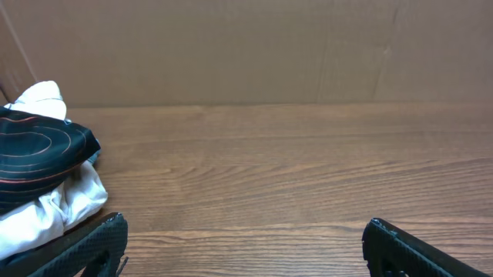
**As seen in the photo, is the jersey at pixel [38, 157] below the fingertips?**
no

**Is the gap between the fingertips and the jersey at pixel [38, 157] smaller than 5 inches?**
no

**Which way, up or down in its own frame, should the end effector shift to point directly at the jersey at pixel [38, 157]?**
down

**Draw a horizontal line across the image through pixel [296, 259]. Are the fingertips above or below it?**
above

